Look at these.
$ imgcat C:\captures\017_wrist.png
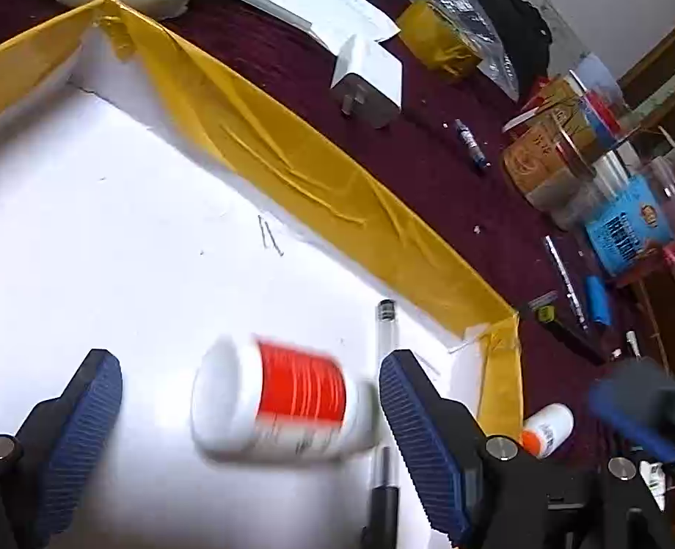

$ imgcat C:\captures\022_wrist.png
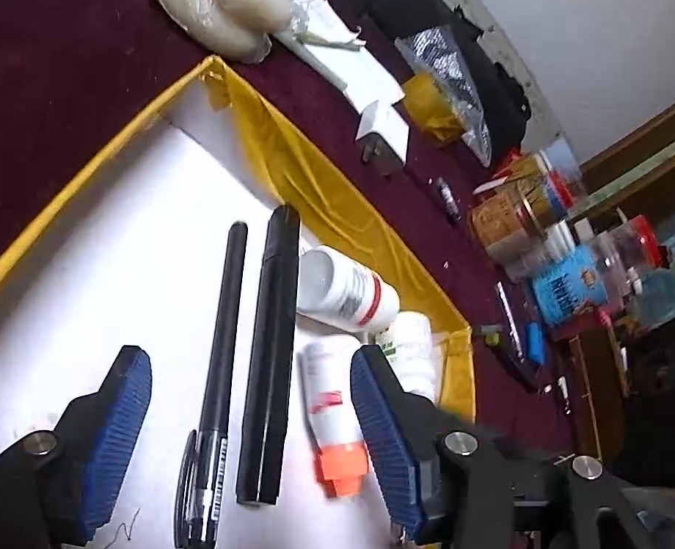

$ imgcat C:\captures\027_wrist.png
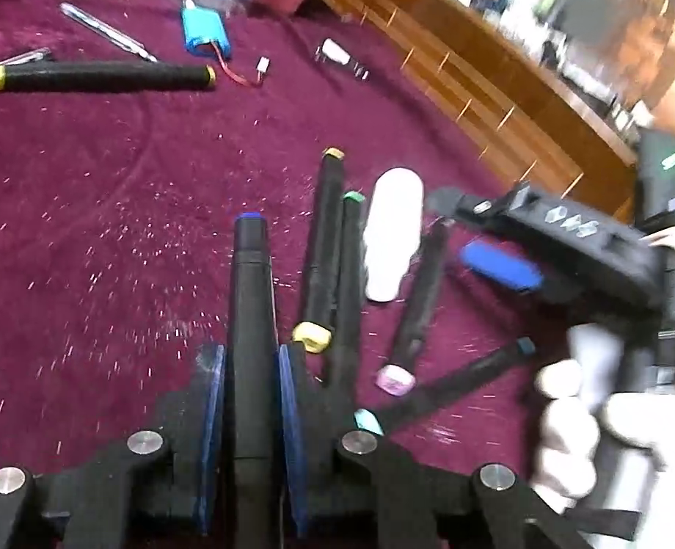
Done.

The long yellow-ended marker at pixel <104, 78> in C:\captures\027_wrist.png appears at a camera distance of 8.7 inches.
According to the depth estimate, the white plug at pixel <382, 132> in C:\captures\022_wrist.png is 14.6 inches from the camera.
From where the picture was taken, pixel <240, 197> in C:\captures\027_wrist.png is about 9.1 inches away.
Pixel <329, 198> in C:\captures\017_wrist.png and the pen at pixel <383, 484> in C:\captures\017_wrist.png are 4.3 inches apart.
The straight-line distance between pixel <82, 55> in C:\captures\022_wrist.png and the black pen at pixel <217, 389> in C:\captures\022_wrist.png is 6.4 inches.
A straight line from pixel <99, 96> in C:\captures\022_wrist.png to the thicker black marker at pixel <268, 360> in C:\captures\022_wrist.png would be 5.4 inches long.
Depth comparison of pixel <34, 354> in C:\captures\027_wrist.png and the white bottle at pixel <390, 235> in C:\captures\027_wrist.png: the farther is the white bottle at pixel <390, 235> in C:\captures\027_wrist.png.
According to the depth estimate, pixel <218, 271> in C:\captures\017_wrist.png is 6.0 inches from the camera.
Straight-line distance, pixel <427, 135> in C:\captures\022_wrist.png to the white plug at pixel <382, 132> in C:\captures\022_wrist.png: 9.4 inches.
